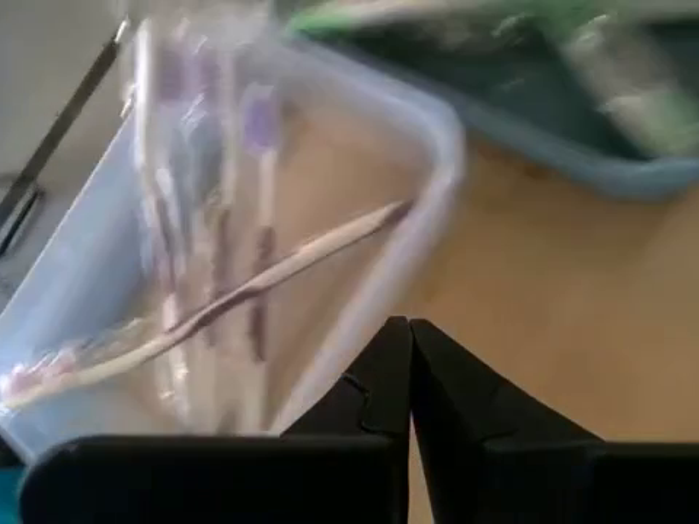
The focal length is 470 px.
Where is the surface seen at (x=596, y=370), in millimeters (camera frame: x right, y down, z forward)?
(96, 42, 179)

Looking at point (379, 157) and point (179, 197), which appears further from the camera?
point (379, 157)

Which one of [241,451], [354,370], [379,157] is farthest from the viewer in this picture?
[379,157]

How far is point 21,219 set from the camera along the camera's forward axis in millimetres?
1542

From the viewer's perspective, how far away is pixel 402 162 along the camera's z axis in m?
0.215

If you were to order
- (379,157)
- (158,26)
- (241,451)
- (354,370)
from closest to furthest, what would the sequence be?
(241,451) → (354,370) → (158,26) → (379,157)

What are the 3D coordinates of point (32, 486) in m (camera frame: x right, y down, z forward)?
(-0.024, 0.017, 0.035)

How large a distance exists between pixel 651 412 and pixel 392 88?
0.497 feet

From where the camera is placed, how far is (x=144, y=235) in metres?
0.194

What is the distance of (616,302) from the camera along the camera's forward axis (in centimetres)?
18.1

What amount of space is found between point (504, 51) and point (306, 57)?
9.3 cm

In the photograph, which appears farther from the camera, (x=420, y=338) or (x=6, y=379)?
(x=6, y=379)

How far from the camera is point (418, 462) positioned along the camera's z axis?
0.195 m

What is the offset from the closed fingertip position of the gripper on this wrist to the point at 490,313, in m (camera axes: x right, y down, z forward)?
(0.045, 0.002, 0.087)

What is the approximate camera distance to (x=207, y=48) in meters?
0.181

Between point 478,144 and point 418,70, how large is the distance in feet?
0.145

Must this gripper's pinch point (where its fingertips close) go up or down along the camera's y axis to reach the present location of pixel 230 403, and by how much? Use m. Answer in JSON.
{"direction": "down", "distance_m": 0.041}

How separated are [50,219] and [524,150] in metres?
1.667

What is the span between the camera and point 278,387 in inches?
8.52

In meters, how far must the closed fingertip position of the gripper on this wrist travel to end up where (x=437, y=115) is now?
0.083

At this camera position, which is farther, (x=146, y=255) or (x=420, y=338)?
(x=146, y=255)

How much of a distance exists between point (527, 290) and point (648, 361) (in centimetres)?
5.1

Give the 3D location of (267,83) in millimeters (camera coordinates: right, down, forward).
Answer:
(-34, -73, 195)

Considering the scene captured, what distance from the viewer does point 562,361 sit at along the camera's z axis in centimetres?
18.3

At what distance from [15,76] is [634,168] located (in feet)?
6.900

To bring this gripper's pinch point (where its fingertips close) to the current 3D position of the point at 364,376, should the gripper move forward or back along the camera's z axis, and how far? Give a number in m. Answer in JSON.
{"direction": "back", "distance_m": 0.034}

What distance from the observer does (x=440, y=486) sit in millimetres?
77
